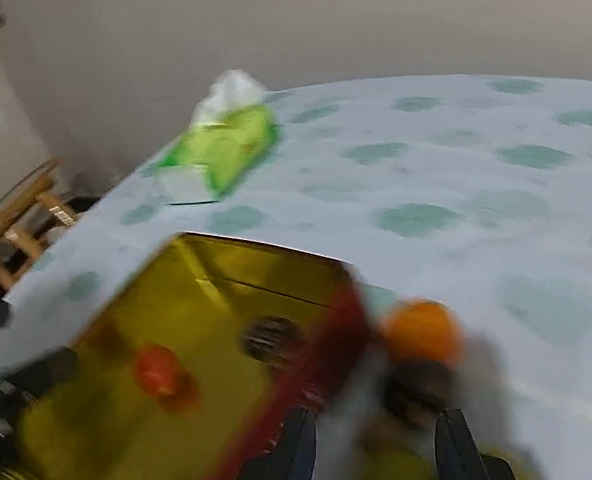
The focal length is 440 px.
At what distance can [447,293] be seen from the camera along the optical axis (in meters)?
0.253

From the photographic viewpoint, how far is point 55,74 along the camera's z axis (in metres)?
1.795

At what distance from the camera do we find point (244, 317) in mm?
305

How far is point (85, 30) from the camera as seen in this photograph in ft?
4.655

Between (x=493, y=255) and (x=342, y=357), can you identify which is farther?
(x=493, y=255)

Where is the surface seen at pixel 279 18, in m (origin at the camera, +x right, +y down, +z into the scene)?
(-0.056, -0.516, 0.927)

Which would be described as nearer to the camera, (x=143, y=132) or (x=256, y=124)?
(x=256, y=124)

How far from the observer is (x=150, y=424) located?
0.852ft

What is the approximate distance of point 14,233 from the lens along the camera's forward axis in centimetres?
85.3

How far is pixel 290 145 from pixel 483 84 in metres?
0.255

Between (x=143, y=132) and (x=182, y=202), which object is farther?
(x=143, y=132)

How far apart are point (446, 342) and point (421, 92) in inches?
16.56

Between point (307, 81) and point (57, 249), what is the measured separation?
2.216 ft

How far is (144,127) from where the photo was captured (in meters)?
1.603

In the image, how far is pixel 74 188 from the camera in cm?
261.4

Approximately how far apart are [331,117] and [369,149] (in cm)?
13.5

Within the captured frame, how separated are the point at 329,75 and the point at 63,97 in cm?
160.3

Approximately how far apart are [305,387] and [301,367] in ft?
0.040

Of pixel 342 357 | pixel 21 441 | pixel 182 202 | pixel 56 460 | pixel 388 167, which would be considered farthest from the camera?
pixel 182 202

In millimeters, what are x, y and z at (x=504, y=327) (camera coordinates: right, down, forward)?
(114, 47, 218)

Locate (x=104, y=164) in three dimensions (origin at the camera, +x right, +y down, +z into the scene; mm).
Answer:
(-977, -404, 2064)

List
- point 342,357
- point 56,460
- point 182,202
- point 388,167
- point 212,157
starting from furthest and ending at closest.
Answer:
point 182,202
point 212,157
point 388,167
point 56,460
point 342,357

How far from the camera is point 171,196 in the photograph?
513 mm
